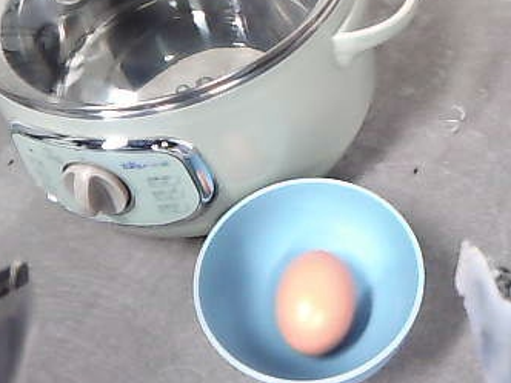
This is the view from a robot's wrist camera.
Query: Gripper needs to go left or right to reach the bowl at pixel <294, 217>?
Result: right
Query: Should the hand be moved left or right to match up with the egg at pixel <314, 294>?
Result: right
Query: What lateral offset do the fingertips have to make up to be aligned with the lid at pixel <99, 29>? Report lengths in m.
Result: 0.112 m left
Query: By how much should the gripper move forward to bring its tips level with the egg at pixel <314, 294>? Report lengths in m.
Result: about 0.200 m
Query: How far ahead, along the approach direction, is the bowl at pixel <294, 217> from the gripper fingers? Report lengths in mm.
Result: about 250 mm
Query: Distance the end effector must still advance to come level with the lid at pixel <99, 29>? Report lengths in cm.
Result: about 38.9 cm
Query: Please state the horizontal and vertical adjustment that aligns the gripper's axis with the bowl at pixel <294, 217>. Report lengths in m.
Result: 0.025 m right / 0.114 m down
